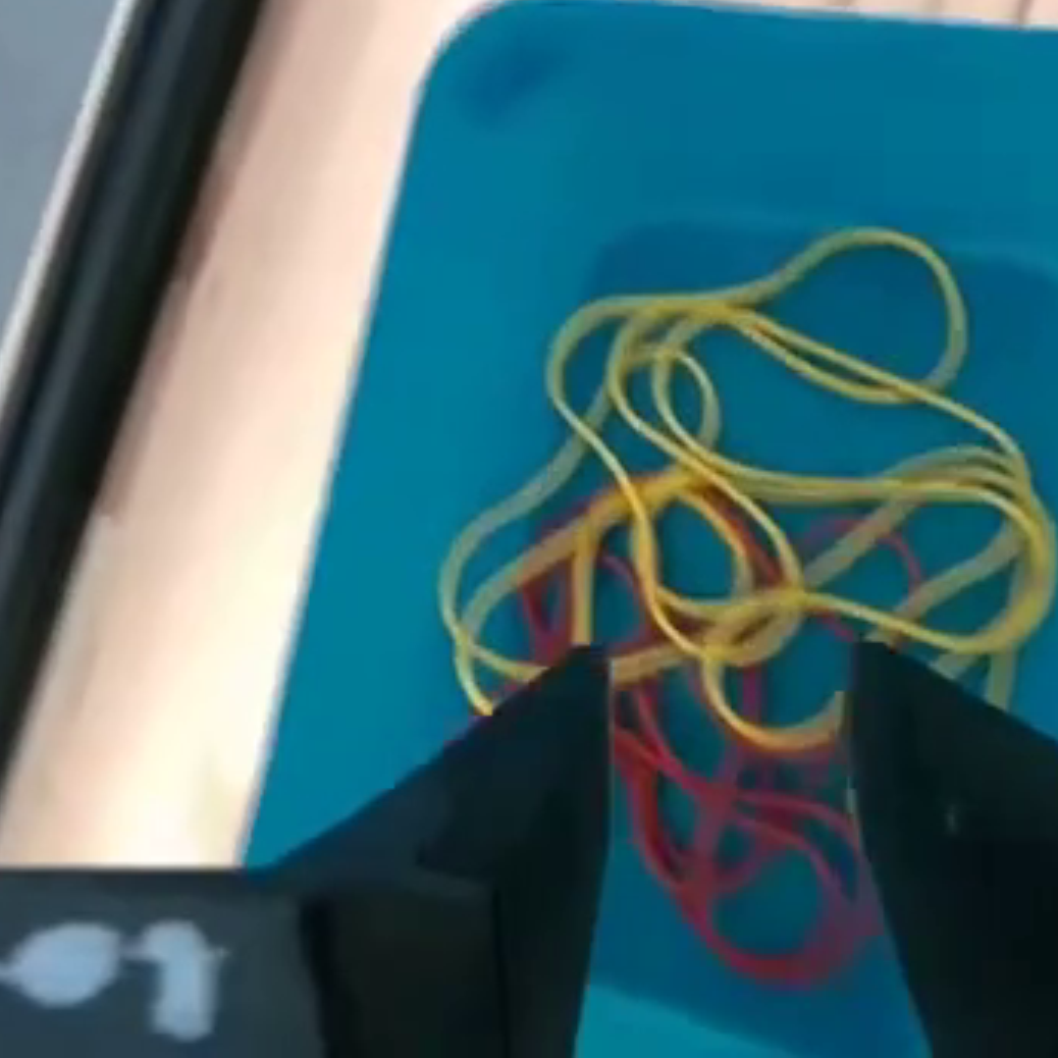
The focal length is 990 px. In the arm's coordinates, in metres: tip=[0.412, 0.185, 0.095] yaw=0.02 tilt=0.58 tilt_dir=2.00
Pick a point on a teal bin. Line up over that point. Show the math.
Teal bin: pixel (463, 356)
Spot straight below the gripper: (815, 692)
Gap right in the picture ≈ -0.059 m
Gap up in the picture ≈ 0.061 m
Picture right, in the arm's axes = (cos(yaw), sin(yaw)) = (cos(0.02), sin(0.02)) = (1.000, 0.020)
Picture up, in the arm's axes = (-sin(yaw), cos(yaw)) = (-0.020, 1.000)
Move = gap right × picture right + gap up × picture up = -0.059 × (1.000, 0.020) + 0.061 × (-0.020, 1.000) = (-0.060, 0.060) m
New position = tip + move = (0.412, 0.185) + (-0.060, 0.060) = (0.352, 0.245) m
Length of the move = √((-0.060)² + 0.060²) = 0.085 m
Lined up before moving (within 0.02 m)? 0.085 ≥ 0.02, so no
